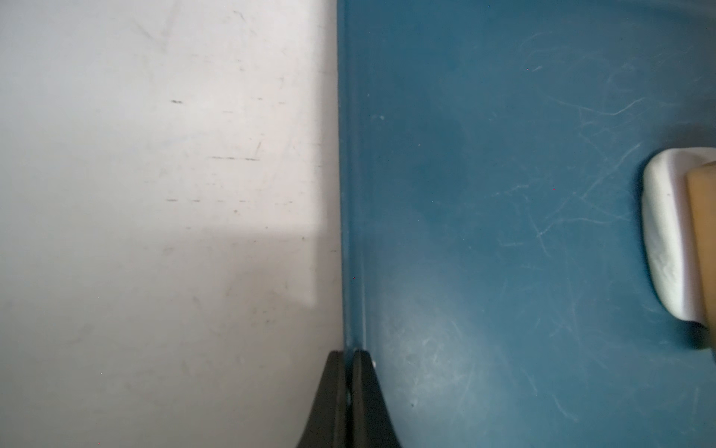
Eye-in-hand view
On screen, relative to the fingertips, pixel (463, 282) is higher.
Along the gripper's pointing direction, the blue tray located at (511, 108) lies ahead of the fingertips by 6 cm.
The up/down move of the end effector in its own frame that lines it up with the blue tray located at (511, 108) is 8 cm up.
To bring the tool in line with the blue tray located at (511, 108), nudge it right.
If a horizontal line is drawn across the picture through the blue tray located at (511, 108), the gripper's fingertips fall below it.
